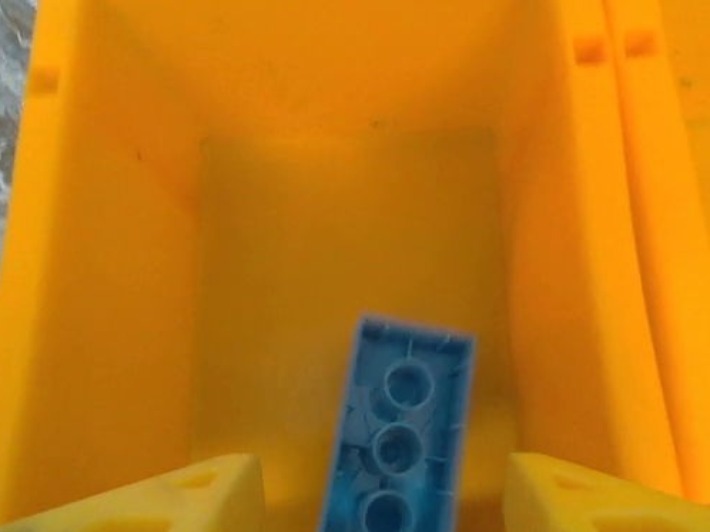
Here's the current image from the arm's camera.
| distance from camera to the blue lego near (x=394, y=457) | 14 cm |
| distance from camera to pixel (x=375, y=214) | 18 cm |
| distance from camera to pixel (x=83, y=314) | 12 cm |
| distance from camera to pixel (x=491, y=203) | 18 cm |
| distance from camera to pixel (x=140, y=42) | 14 cm |
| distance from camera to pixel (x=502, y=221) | 17 cm |
